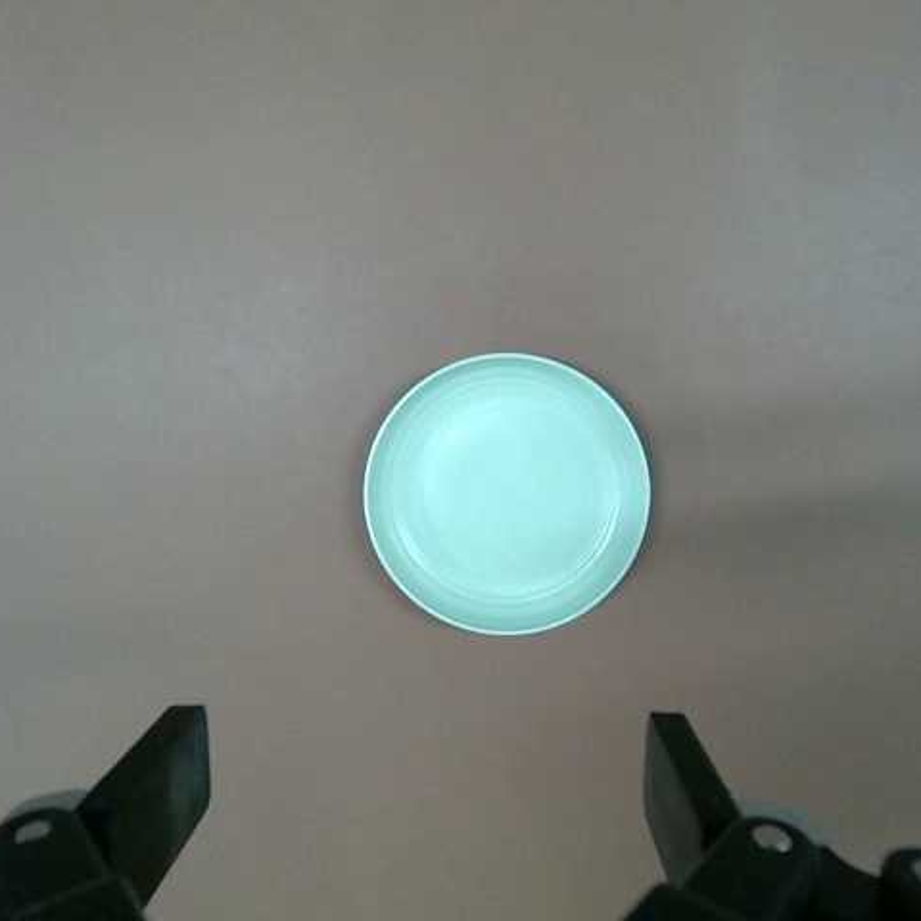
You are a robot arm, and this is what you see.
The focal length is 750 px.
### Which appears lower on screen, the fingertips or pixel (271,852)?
pixel (271,852)

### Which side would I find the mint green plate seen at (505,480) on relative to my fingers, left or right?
right

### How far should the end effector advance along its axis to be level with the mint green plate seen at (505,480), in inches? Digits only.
15.0

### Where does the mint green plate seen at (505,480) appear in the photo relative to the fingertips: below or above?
above

